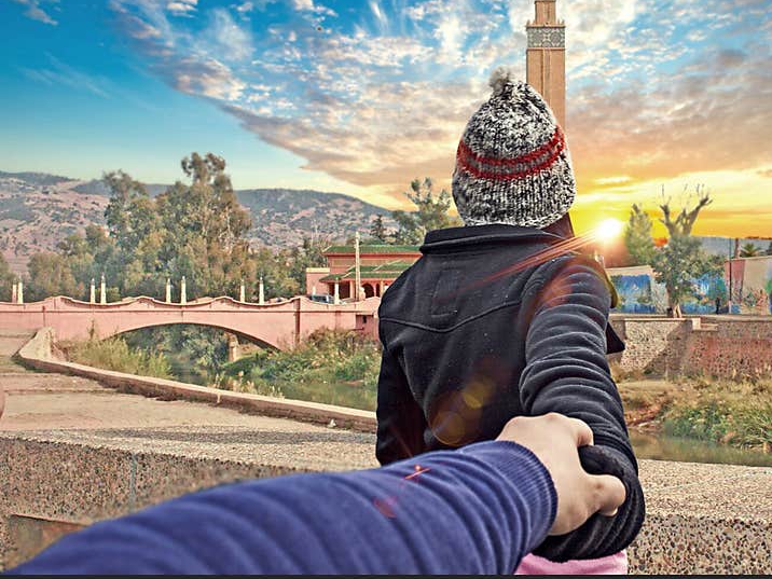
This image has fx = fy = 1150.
Q: Edge to edge, how wide is the gray and red knit hat at pixel (512, 161)?
Options: 1.1 feet | 0.7 feet | 1.6 feet
A: 0.7 feet
Q: How much is the width of the person seen from behind?
Options: 2.4 feet | 1.4 feet
A: 1.4 feet
Q: So how far away from us is the person seen from behind in this picture?
Options: 45.4 feet | 6.8 feet | 24.1 feet | 12.8 feet
A: 6.8 feet
